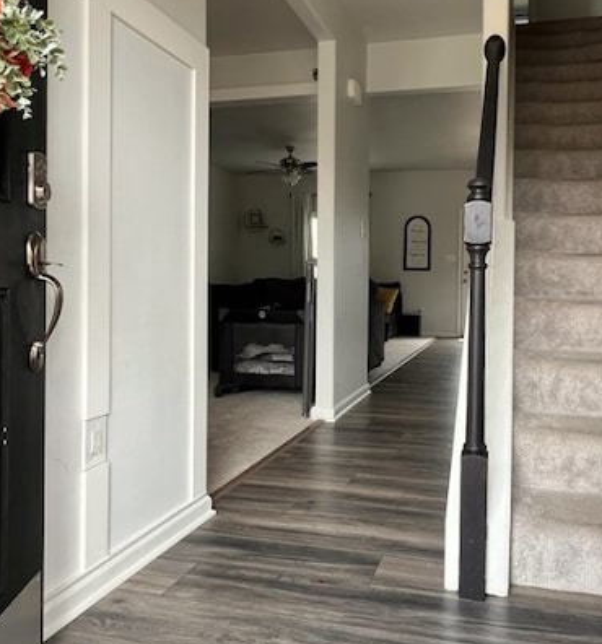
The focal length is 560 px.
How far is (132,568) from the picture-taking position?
176 cm

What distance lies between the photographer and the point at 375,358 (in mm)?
5652

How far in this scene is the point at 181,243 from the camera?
2.04m

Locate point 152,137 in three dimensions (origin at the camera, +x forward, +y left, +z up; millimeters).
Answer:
(1877, 451, 581)

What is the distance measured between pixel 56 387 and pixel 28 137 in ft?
2.00

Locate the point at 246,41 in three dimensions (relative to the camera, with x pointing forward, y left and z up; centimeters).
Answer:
(433, 37, 208)

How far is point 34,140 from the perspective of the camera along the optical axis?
1309 mm

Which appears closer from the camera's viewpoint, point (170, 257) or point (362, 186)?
point (170, 257)

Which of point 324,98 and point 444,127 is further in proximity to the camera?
point 444,127

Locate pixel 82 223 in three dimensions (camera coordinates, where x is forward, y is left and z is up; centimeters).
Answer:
(159, 56, 26)

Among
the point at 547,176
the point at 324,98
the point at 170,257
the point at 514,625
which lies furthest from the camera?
the point at 324,98

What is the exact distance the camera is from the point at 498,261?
6.34 ft

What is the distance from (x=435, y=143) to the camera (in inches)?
297

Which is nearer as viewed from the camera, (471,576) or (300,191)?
(471,576)

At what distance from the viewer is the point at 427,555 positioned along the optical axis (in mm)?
1748

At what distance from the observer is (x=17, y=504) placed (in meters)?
1.23

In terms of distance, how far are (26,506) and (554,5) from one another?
594 centimetres

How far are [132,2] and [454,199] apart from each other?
26.4ft

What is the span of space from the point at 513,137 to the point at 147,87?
1.99 metres

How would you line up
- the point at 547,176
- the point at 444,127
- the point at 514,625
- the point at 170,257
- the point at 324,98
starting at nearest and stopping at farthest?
the point at 514,625 < the point at 170,257 < the point at 547,176 < the point at 324,98 < the point at 444,127

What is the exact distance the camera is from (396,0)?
368 cm

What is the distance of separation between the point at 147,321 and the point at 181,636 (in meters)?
0.92

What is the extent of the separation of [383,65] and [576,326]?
2.99 metres
